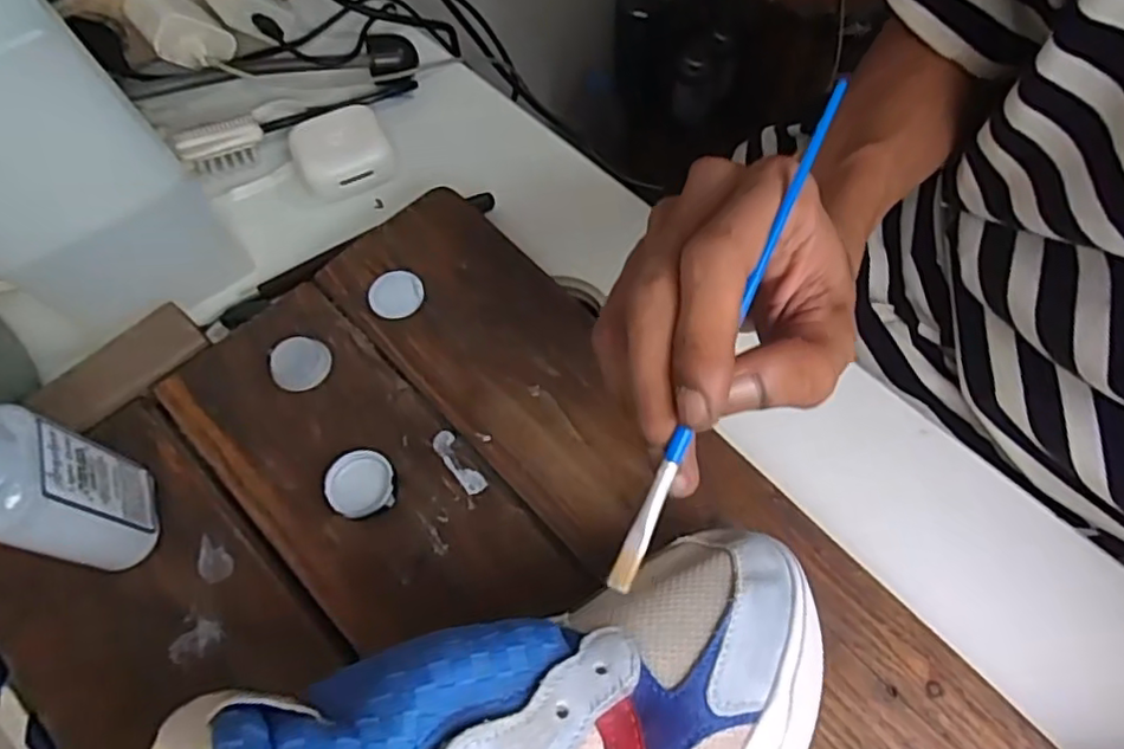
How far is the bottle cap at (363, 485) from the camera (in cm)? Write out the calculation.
Edges: (323, 485), (396, 485)
Physical size ≈ 3.3 cm
Size in pixels = 396 − 323 = 73 px
Focal length ≈ 740 px
Distance = focal length × physical size ÷ size in pixels = 740 × 3.3 ÷ 73 = 33.5 cm
